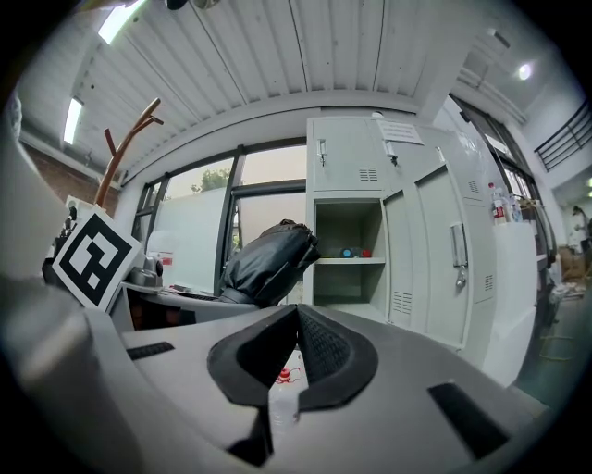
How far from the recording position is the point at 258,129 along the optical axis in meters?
1.41

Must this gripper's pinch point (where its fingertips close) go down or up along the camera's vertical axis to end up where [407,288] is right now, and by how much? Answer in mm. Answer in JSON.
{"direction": "down", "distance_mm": 97}

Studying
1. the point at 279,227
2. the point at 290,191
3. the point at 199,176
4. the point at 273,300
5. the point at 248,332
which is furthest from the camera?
the point at 199,176

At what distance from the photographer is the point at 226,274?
0.16 metres

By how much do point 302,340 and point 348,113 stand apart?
5.873 ft

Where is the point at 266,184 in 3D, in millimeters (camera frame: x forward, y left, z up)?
(1363, 311, 520)

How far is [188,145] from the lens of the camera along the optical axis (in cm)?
154.6

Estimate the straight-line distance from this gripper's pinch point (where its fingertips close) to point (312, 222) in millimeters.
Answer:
388

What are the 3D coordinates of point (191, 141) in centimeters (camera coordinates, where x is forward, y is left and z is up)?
(148.9, 150.8, 135.2)

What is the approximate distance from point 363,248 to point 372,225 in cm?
19.3

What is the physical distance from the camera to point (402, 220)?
367mm

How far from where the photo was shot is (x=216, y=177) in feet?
5.33

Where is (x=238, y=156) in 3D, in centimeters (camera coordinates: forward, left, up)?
(153.3, 73.7, 98.2)

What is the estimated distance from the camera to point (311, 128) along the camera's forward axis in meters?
0.57

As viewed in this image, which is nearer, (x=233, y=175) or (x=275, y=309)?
(x=275, y=309)

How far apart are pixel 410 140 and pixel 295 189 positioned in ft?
3.30

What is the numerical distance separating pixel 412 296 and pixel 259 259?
1.326 ft

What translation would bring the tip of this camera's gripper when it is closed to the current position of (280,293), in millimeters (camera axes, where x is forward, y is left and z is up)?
(49, 12, -15)

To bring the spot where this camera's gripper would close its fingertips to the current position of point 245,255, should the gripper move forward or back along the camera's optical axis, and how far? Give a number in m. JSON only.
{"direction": "forward", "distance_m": 0.061}

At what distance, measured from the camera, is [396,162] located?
0.45m

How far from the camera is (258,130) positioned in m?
1.42

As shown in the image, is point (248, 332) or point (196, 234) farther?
point (196, 234)

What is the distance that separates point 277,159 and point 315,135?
107.2 cm

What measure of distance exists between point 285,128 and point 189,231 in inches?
68.56

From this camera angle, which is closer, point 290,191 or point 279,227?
point 279,227

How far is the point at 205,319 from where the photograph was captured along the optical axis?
3.81 inches

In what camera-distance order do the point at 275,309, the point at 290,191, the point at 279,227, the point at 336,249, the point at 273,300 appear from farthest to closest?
the point at 290,191 > the point at 336,249 > the point at 279,227 > the point at 273,300 > the point at 275,309
